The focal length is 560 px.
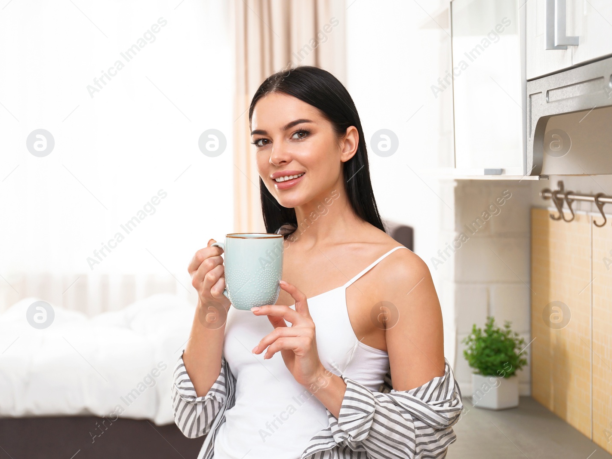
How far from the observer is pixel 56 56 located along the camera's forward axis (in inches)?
129

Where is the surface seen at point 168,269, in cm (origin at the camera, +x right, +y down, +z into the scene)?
(-83, 24, 335)

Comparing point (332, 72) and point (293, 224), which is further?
point (332, 72)

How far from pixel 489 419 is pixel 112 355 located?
1.35 m

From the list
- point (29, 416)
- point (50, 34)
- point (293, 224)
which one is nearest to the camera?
point (293, 224)

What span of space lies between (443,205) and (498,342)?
0.61 metres

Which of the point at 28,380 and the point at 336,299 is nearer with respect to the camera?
the point at 336,299

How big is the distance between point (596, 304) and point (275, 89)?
136 centimetres

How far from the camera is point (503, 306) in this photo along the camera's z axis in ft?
7.54

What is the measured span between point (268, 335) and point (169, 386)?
1.11 m

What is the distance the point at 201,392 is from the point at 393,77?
7.13 feet

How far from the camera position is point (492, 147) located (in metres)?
1.59

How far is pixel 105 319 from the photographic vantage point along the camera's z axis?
2.35 m

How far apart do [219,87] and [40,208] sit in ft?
4.26

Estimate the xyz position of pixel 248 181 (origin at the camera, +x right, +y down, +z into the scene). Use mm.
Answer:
(-346, -291, 3353)

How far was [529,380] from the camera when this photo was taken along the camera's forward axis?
2285 mm

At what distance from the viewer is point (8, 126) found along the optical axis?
10.7ft

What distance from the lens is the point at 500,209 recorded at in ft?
7.46

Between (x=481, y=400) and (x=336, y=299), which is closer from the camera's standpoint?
(x=336, y=299)

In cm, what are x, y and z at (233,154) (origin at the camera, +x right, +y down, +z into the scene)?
(-43, -45, 333)

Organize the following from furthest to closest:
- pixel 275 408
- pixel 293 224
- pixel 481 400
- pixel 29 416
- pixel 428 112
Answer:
pixel 428 112, pixel 481 400, pixel 29 416, pixel 293 224, pixel 275 408

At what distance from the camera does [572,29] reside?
109 cm

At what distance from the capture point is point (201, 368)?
102cm
